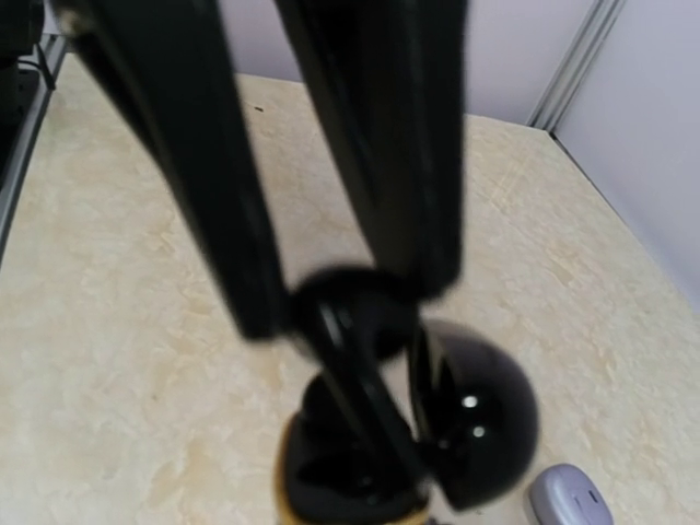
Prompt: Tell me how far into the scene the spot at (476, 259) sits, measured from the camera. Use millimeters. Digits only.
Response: 531

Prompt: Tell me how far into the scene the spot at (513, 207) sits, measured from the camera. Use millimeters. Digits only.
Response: 633

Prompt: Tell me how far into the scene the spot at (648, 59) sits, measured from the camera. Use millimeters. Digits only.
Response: 715

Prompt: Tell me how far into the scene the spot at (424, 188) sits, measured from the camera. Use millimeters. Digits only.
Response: 67

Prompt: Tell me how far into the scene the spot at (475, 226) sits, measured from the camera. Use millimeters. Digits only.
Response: 573

